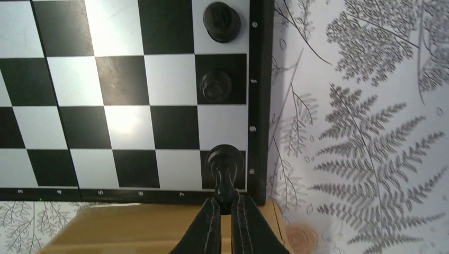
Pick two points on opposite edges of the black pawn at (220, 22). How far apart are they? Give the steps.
Real span ≈ 1.9 cm
Endpoints: (207, 29), (237, 14)
Apparent span = sqrt((237 - 207)^2 + (29 - 14)^2) = 34 px
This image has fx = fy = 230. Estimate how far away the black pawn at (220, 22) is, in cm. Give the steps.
Distance = focal length * real span / apparent span = 230 * 1.9 / 34 = 12.9 cm
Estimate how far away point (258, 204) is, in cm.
17.0
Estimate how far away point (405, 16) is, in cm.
14.0
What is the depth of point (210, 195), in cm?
16.8
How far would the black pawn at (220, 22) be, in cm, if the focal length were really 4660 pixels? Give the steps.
Distance = focal length * real span / apparent span = 4660 * 1.9 / 34 = 260.4 cm
